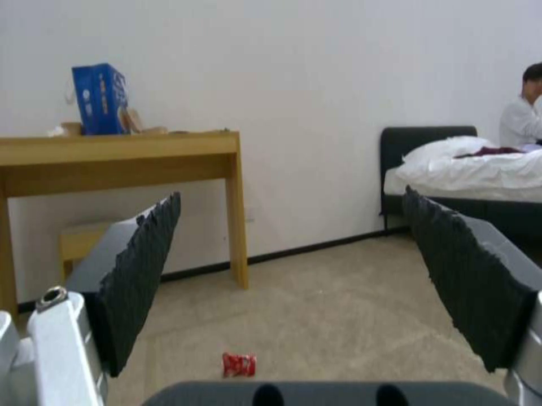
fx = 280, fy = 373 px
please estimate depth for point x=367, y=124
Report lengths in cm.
275.9 centimetres

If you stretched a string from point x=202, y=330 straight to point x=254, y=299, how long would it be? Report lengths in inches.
15.1 inches

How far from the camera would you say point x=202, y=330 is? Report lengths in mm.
1393 millimetres

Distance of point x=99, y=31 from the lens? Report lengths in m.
1.890 metres

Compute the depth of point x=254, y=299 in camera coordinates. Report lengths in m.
1.689 metres

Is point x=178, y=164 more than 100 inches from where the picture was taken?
no

